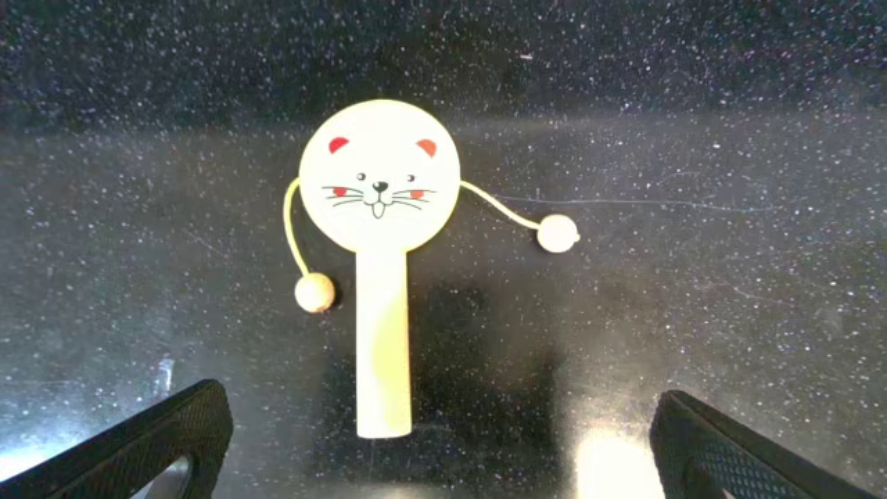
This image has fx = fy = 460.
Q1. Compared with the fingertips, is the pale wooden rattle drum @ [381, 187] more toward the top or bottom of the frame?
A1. top

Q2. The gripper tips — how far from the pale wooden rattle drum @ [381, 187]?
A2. 6.3 centimeters

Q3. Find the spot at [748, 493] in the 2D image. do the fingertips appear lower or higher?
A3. higher

